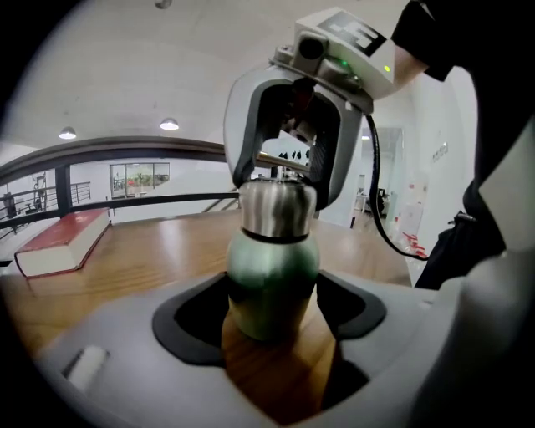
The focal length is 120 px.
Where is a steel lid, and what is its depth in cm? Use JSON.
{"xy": [277, 209], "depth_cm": 6.5}
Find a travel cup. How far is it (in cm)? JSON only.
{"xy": [272, 272], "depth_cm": 6.5}
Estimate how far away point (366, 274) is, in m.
0.172
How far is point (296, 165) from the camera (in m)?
0.857
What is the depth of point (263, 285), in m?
0.066
